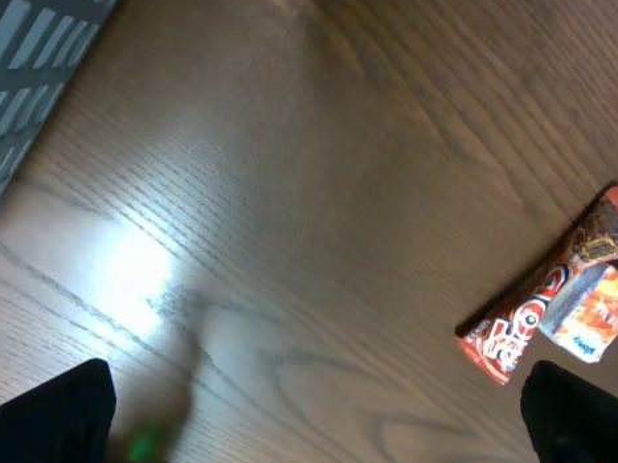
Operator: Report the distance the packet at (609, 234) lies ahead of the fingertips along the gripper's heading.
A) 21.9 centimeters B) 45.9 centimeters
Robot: A
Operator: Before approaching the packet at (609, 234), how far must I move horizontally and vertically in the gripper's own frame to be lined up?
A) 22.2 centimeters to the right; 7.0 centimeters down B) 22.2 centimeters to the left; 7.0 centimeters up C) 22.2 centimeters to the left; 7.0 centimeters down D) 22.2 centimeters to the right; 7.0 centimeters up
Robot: A
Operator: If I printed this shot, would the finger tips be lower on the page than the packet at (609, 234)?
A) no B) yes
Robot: B
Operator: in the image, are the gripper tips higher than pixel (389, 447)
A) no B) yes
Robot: B
